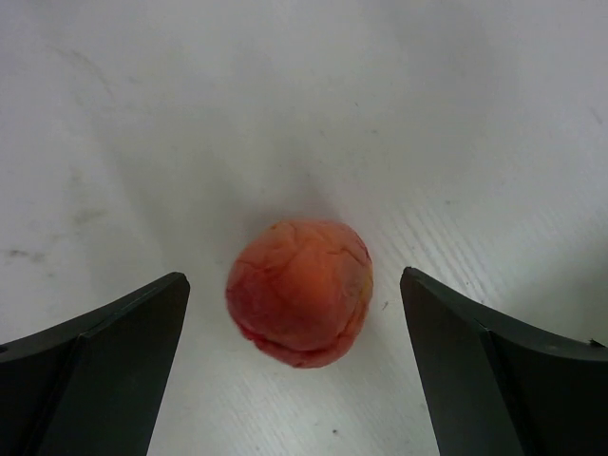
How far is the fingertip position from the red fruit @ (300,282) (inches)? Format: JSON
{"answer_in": 0.4}
